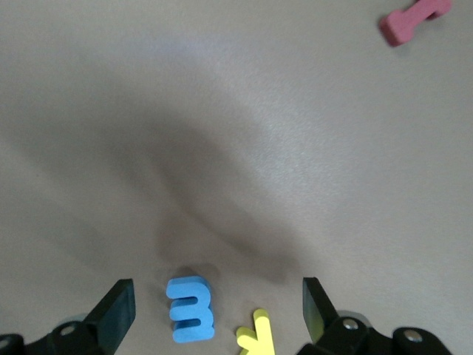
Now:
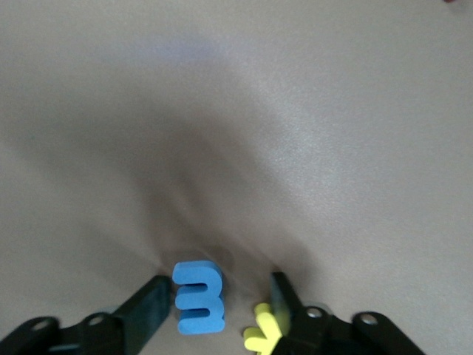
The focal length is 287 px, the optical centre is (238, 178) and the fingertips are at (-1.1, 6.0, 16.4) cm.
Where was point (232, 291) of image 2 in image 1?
[219, 301]
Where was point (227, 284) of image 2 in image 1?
[214, 295]
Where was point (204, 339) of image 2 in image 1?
[197, 345]
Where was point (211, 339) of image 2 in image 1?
[202, 345]
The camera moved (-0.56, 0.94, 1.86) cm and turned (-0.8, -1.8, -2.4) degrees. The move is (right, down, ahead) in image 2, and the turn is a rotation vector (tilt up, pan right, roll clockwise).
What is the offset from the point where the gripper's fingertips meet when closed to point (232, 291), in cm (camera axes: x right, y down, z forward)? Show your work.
Match in image 1: (219, 301)
Lens distortion: small
Corrected for the turn = (219, 301) rotated by (0.8, 1.8, 2.4) degrees = (223, 295)
Shift in x = 223 − 232 = -9 px, too small to triangulate
Depth by eye ≈ 14.8 cm
Right of the camera = (x − centre x) × depth ÷ focal length = (232 − 238) × 14.8 ÷ 287 = -0.3 cm
Down from the camera = (y − centre y) × depth ÷ focal length = (291 − 178) × 14.8 ÷ 287 = 5.8 cm
From the fingertips = (right, down, depth) − fingertips = (-0.3, 5.8, 14.8) − (-1.1, 6.0, 16.4) = (0.8, -0.2, -1.6) cm
Is that point where the fingertips would close? yes
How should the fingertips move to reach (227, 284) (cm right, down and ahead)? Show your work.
Match in image 1: (214, 295)
Lens distortion: small
Corrected for the turn = (214, 295) rotated by (0.8, 1.8, 2.4) degrees = (218, 289)
Shift in x = 218 − 227 = -9 px, too small to triangulate
Depth by eye ≈ 14.7 cm
Right of the camera = (x − centre x) × depth ÷ focal length = (227 − 238) × 14.7 ÷ 287 = -0.6 cm
Down from the camera = (y − centre y) × depth ÷ focal length = (284 − 178) × 14.7 ÷ 287 = 5.4 cm
From the fingertips = (right, down, depth) − fingertips = (-0.6, 5.4, 14.7) − (-1.1, 6.0, 16.4) = (0.5, -0.6, -1.7) cm
Is that point where the fingertips would close? yes
